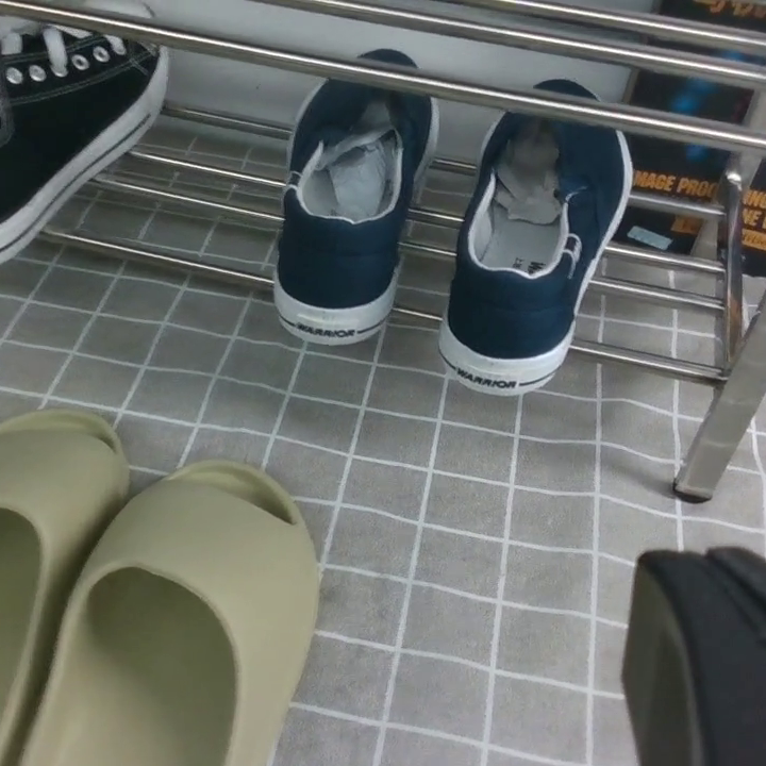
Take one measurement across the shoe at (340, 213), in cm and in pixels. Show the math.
Actual span ≈ 6.5 cm
Opposite edges: (283, 203), (403, 225)
Span in the image = sqrt((403 - 283)^2 + (225 - 203)^2) = 122 px
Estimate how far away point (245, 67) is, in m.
0.783
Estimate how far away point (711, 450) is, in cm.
53.9
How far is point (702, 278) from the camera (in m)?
0.696
